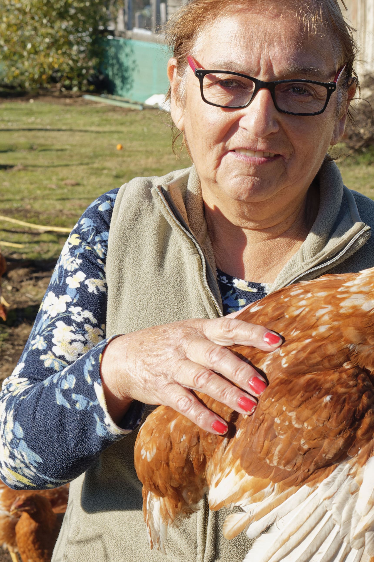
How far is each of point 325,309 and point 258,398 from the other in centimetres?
24

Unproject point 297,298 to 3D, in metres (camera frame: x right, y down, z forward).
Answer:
(0.20, 0.03, 1.41)

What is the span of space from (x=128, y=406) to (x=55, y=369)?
0.27 metres

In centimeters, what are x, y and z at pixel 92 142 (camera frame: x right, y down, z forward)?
(-179, -261, 1552)

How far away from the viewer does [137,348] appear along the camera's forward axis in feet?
4.09

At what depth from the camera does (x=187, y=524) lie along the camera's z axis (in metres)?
1.42

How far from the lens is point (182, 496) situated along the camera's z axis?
1354 mm

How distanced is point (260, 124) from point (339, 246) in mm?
283

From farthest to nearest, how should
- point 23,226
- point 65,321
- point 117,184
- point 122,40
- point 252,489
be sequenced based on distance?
point 122,40
point 117,184
point 23,226
point 65,321
point 252,489

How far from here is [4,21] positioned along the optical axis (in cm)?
2193

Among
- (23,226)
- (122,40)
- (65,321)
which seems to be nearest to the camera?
(65,321)

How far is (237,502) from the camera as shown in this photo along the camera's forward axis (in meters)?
1.22

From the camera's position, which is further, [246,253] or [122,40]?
[122,40]

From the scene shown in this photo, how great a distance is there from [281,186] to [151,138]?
14395 millimetres

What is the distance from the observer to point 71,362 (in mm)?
1512

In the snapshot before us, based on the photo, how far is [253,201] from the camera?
1.54m

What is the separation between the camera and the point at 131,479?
4.90ft

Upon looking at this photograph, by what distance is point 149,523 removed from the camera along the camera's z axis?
1.40 meters

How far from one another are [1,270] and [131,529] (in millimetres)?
5878

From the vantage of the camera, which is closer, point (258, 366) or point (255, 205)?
point (258, 366)

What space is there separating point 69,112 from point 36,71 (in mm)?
3398

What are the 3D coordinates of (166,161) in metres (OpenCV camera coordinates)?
(-0.33, -1.91, 13.14)
